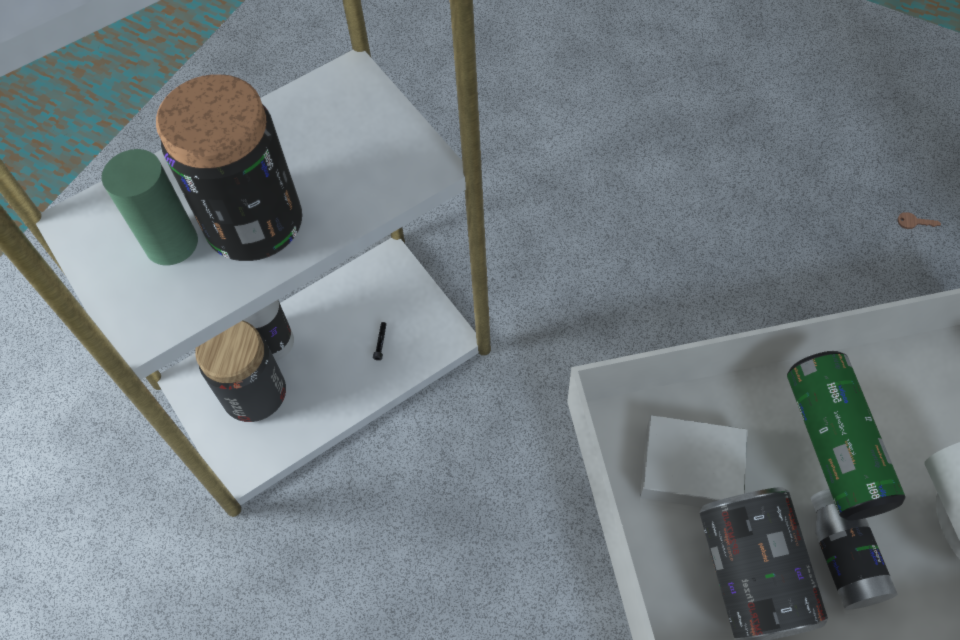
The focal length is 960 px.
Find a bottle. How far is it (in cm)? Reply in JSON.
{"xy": [851, 556], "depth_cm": 78.8}
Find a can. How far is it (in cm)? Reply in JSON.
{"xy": [763, 565], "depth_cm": 74.4}
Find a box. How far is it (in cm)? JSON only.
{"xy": [692, 461], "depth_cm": 84.7}
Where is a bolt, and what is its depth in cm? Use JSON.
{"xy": [380, 342], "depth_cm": 92.4}
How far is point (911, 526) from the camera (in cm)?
84.0
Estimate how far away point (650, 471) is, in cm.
84.4
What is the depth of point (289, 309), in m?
0.953
